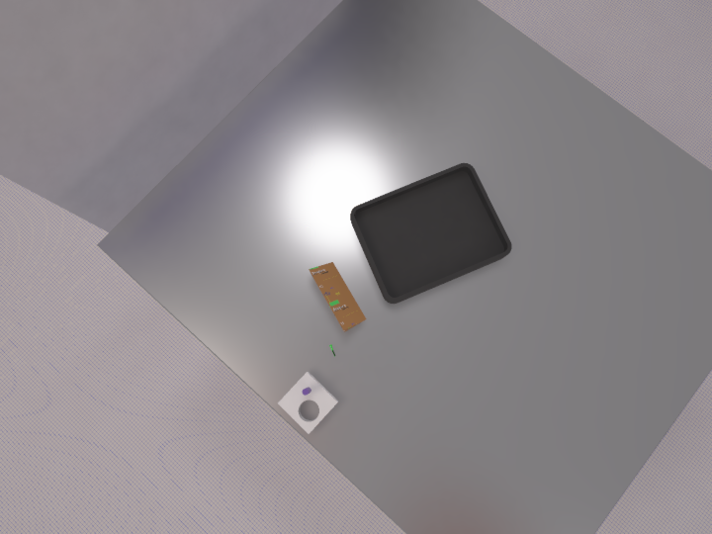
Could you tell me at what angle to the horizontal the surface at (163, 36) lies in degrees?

90

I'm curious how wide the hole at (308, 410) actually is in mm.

31

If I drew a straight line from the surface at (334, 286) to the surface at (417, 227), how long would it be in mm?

166

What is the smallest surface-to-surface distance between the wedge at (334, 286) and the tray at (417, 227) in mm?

41

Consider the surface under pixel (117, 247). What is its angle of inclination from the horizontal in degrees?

0

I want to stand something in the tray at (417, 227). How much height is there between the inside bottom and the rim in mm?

19

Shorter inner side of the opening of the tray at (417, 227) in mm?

154

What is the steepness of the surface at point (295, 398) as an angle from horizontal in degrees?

1

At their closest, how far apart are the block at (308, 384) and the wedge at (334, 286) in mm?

82

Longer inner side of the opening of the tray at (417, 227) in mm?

204

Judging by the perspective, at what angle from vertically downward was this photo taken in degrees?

11

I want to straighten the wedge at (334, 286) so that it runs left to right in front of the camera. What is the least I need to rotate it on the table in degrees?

60

